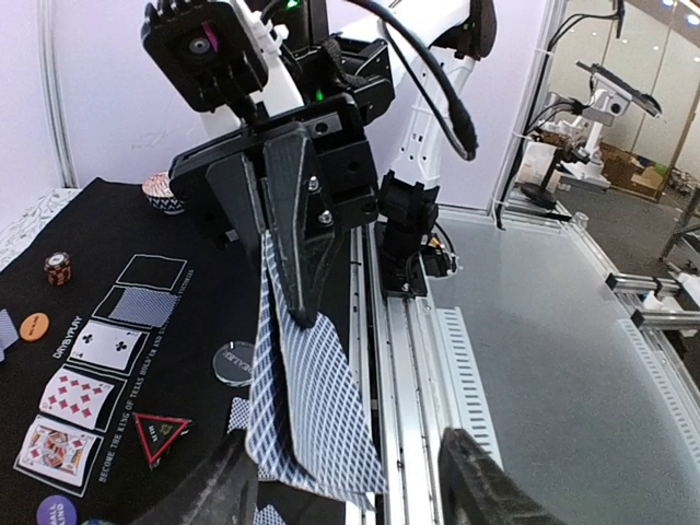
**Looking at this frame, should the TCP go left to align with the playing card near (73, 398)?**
yes

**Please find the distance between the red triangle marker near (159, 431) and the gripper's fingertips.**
It's 12.5 in.

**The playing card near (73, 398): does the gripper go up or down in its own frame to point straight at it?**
Move down.

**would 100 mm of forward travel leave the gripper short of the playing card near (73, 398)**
yes

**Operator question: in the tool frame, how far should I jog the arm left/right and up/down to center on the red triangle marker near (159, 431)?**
It's 7.5 in left and 8.1 in down.

